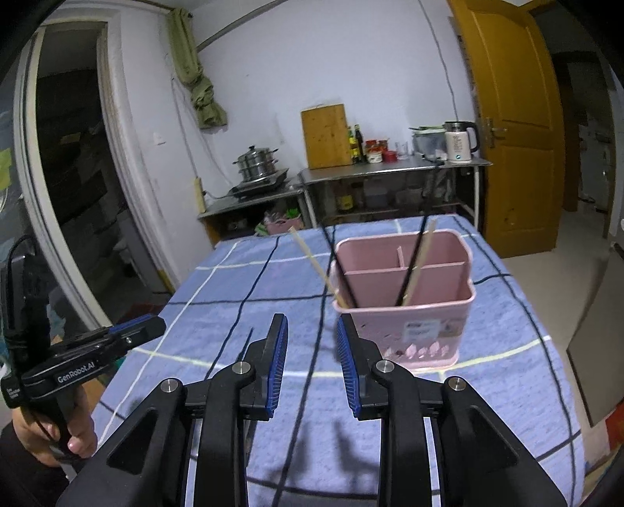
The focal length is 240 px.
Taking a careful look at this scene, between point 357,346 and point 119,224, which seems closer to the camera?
point 357,346

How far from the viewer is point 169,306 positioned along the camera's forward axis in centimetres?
51.2

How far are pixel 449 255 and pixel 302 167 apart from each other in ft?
5.15

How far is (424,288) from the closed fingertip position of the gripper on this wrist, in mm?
170

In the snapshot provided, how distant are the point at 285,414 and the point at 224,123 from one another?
1.88 meters

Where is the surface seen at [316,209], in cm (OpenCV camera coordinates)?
(3.8, -32.4, 145.4)

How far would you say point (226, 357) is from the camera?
1.131 ft

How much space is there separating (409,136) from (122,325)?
68.70 inches

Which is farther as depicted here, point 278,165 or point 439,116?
point 278,165

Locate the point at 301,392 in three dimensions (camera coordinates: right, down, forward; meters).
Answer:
(-0.011, 0.162, 0.267)

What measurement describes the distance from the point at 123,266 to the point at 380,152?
3464 mm

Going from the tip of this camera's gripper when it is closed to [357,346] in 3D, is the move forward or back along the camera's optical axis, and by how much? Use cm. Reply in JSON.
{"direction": "back", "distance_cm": 3.8}

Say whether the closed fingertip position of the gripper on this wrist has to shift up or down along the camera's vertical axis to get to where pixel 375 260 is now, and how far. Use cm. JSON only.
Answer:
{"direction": "up", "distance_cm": 3.9}

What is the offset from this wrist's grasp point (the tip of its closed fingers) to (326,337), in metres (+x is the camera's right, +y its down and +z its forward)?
(0.023, 0.073, 0.211)

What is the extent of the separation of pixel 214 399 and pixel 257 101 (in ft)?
6.11

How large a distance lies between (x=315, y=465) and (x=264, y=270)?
43.5 cm

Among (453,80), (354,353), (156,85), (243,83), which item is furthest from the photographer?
(243,83)

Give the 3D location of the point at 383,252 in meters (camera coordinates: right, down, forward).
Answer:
(0.090, -0.012, 0.286)

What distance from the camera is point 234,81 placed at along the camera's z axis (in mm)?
1352

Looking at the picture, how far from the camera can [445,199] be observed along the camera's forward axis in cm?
141.3

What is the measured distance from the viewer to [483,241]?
0.42m

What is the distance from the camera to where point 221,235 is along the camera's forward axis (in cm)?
160.9

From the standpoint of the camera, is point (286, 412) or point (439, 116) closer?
point (286, 412)

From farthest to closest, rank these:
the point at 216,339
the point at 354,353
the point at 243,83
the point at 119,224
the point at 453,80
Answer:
the point at 119,224 > the point at 243,83 > the point at 453,80 > the point at 216,339 > the point at 354,353

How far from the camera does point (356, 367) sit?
7.9 cm

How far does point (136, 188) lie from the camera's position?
3.421 feet

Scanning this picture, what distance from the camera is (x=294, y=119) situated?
4.837ft
